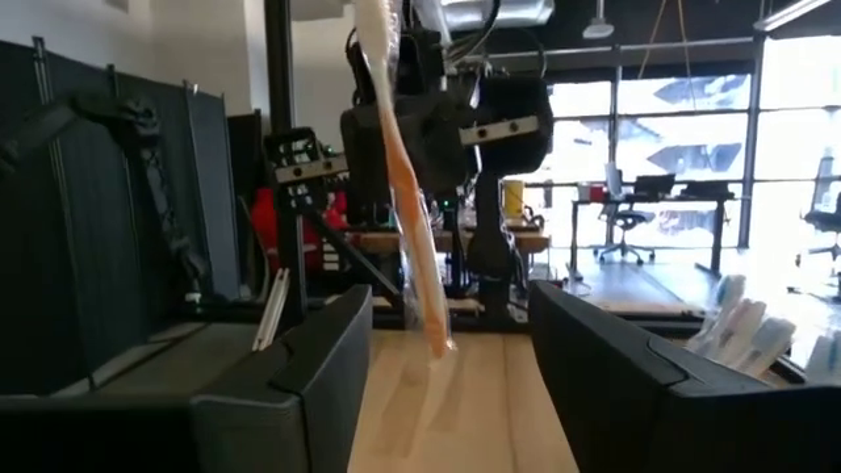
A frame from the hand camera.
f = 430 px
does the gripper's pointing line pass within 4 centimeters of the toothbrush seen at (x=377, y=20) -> No
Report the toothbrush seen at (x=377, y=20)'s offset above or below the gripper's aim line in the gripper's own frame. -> Up by 7.6 centimeters
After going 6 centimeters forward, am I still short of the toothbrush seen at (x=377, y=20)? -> Yes
